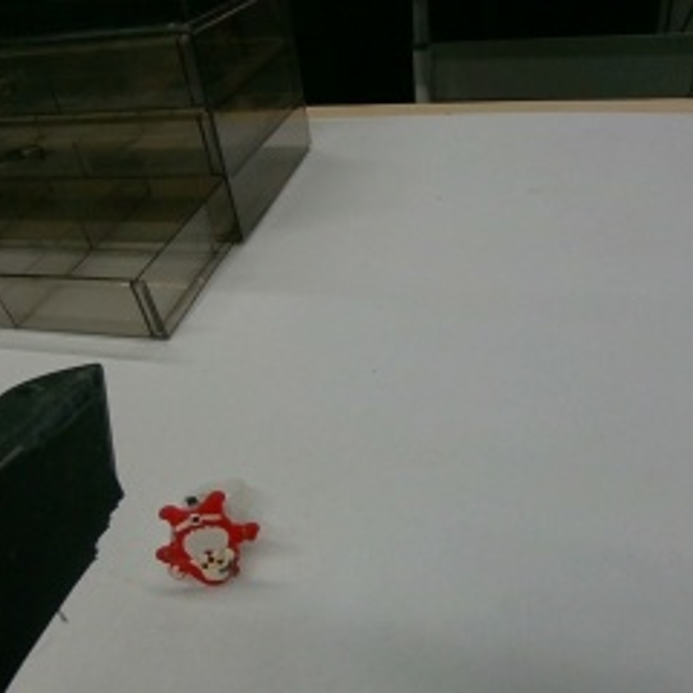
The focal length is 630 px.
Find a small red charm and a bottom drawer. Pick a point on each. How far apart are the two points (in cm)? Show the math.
Small red charm: at (200, 555), depth: about 16.9 cm
Bottom drawer: at (116, 290), depth: about 25.3 cm
Gap in the image plane: about 9.6 cm
Depth gap = 25.3 - 16.9 = 8.4 cm
Total distance = sqrt(gap in the image plane^2 + depth gap^2) = sqrt(9.6^2 + 8.4^2) = 12.8 cm
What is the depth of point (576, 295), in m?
0.26
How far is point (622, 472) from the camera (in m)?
0.19
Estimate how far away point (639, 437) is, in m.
0.20
